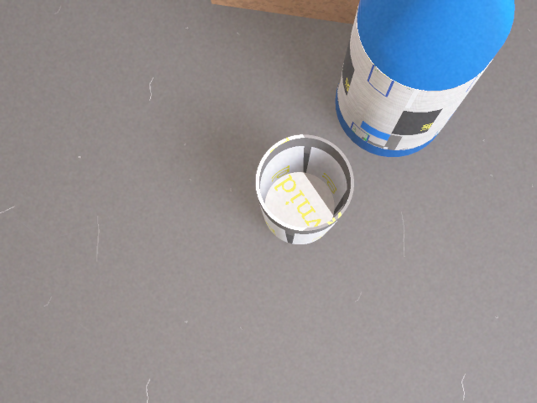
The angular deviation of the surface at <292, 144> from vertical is 2 degrees.
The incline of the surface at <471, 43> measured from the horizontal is 65 degrees.
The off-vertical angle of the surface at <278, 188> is 90 degrees.
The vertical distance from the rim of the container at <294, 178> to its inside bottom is 2 in.
